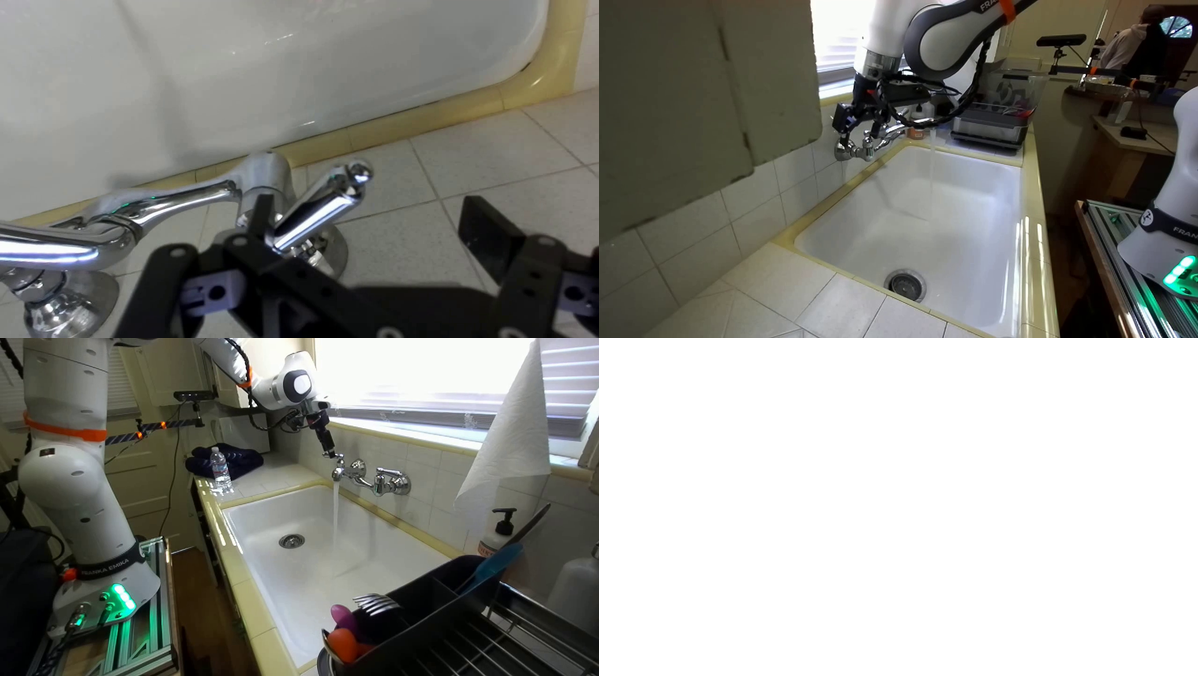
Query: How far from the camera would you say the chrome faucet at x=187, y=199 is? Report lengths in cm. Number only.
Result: 21.9
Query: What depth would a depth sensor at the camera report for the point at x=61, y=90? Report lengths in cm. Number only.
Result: 34.3
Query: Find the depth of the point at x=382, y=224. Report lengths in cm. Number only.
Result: 27.6
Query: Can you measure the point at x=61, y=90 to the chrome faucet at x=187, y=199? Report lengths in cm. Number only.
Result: 23.1
